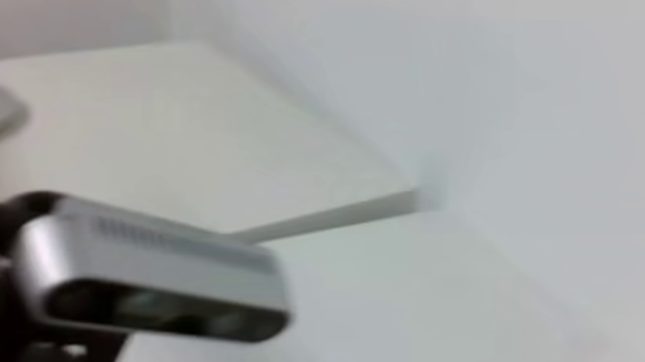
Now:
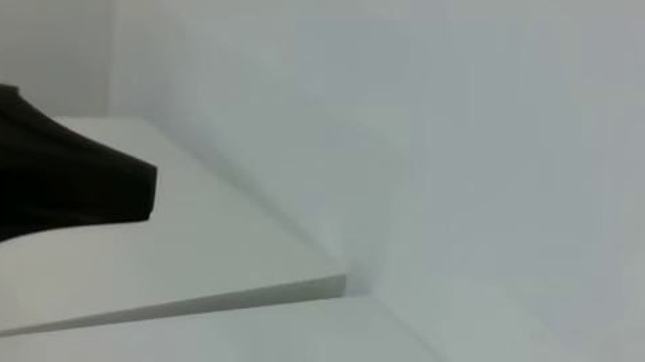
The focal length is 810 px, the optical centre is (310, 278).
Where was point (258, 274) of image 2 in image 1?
[321, 195]
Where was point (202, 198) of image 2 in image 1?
[260, 118]
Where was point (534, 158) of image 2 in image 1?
[620, 40]
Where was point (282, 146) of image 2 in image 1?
[341, 55]
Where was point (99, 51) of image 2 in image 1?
out of view
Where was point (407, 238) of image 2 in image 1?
[480, 144]
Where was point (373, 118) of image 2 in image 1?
[435, 13]
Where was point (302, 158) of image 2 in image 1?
[362, 66]
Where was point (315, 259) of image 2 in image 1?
[382, 175]
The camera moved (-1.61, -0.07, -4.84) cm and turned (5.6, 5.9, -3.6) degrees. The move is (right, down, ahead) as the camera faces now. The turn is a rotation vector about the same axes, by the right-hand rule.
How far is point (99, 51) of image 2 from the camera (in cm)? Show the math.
In image 1: out of view, so can't triangulate
Depth by eye ≈ 156.3 cm
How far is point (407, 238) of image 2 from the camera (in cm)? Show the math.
In image 1: (480, 144)
Lens distortion: small
Without the rotation = (480, 144) rotated by (-5.6, -5.9, 3.6) degrees = (398, 234)
Parallax in x = 398 - 407 = -9 px, too small to triangulate
Depth by eye ≈ 87.9 cm
